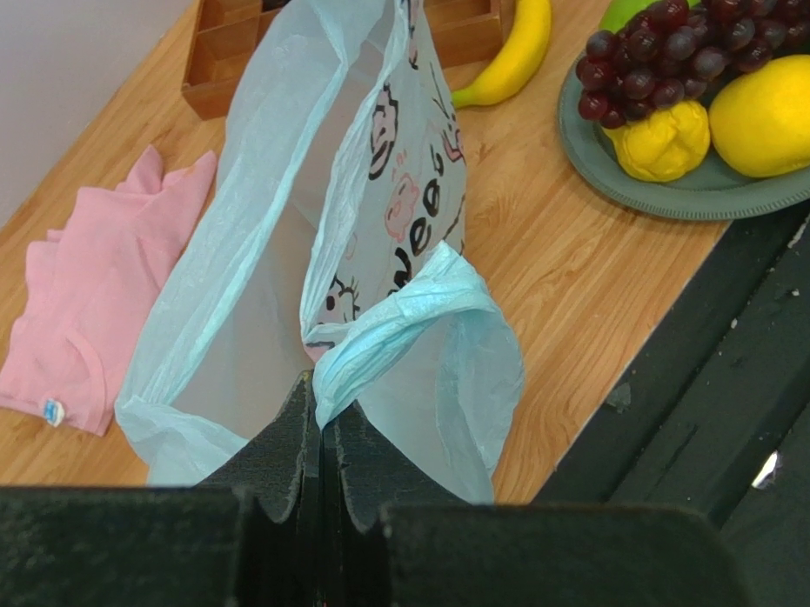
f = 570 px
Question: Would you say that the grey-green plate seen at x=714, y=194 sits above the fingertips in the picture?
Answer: yes

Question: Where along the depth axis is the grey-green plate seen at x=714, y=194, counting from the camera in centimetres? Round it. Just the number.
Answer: 42

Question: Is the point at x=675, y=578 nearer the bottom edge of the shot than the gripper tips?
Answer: yes

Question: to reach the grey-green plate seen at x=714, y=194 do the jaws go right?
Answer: yes

